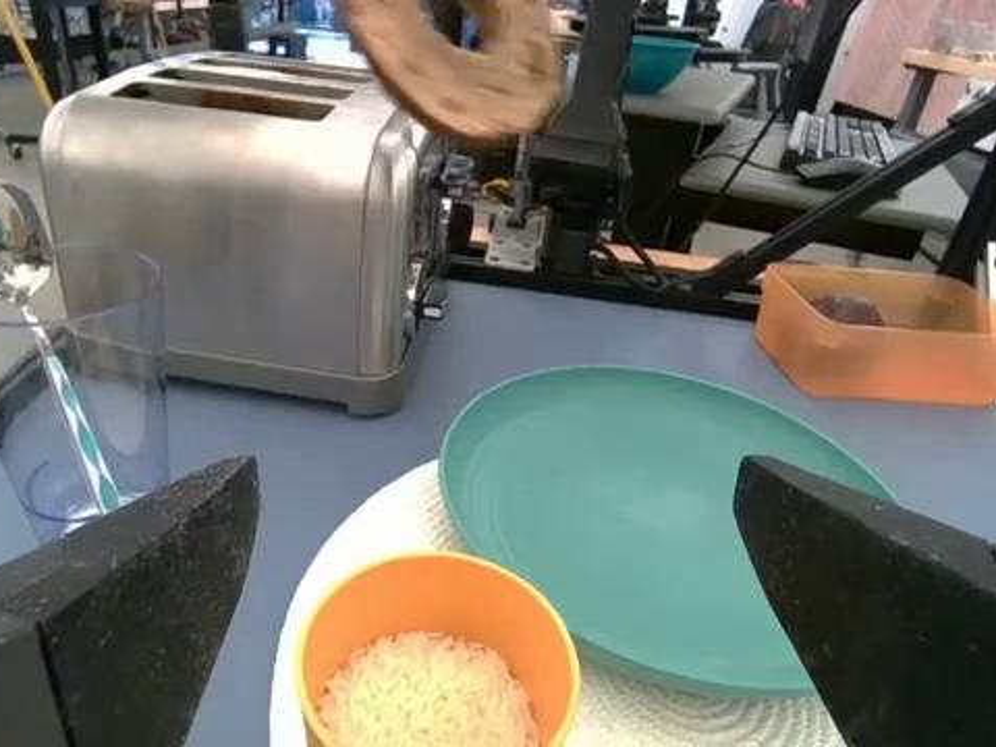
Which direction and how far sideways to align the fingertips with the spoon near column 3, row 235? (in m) I'd say 0.191m left.
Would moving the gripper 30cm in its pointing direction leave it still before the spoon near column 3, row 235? no
